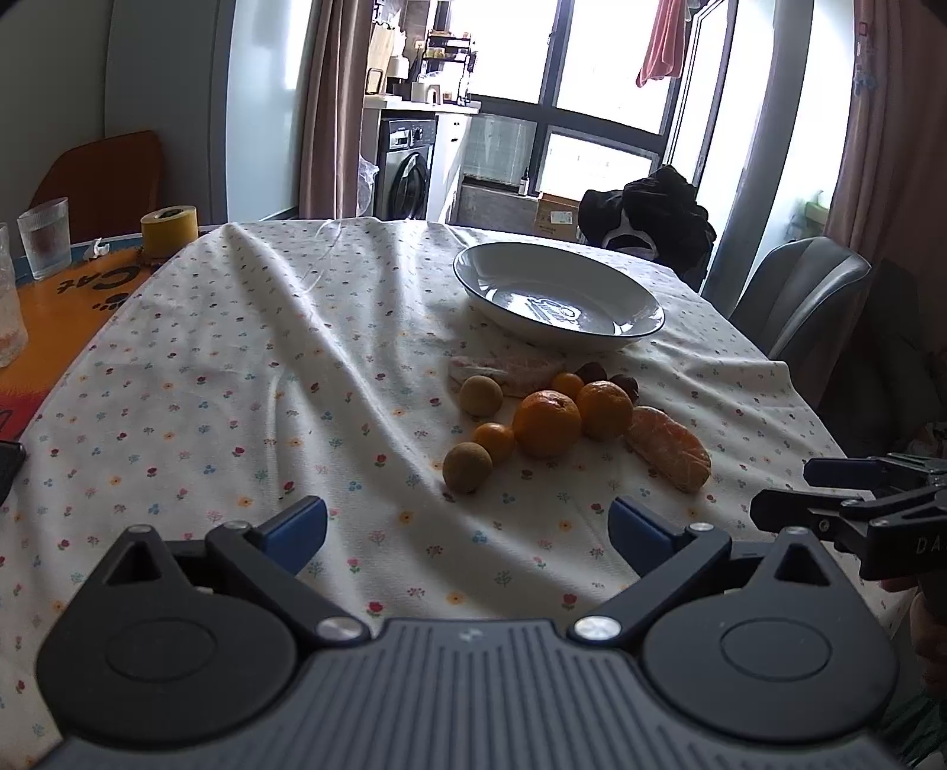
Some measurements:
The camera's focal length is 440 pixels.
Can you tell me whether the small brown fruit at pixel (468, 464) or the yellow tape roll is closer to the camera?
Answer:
small brown fruit
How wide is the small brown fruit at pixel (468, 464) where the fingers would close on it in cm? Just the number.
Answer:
2.7
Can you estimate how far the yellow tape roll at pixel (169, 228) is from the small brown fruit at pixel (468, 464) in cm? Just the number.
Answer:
48.1
